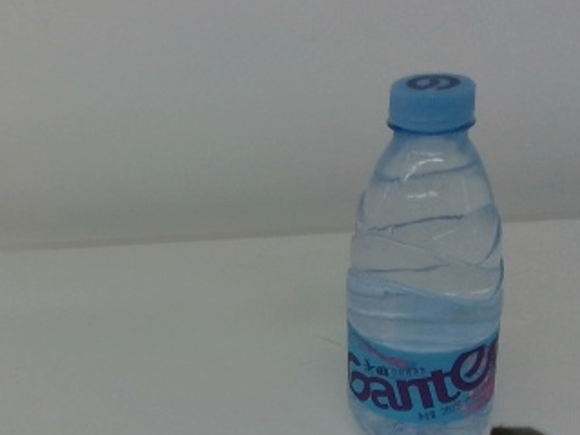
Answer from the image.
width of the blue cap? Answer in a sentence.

Side to side, the width of the blue cap is about 1.2 in.

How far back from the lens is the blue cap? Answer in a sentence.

Judging by eye, the blue cap is 12.0 in from the camera.

